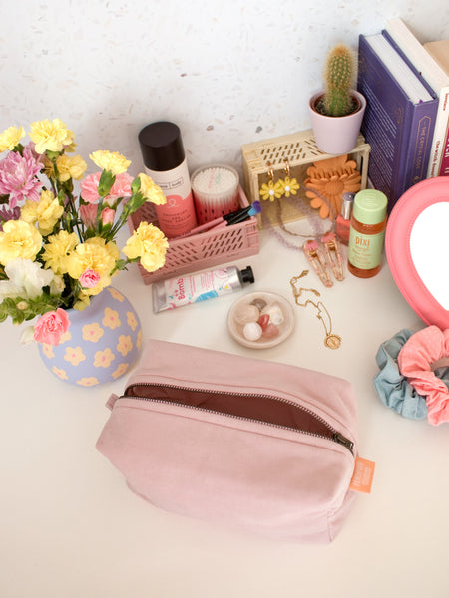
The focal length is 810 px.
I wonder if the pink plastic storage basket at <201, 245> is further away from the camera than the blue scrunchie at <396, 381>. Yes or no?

Yes.

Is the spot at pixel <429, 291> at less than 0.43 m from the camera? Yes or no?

No.

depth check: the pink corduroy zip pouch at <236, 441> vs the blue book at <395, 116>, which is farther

The blue book.

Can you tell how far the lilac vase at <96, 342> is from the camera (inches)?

30.7 in.

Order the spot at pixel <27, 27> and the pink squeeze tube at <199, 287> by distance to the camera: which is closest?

The spot at pixel <27, 27>.

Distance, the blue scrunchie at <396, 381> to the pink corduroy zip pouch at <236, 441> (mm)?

171 mm.

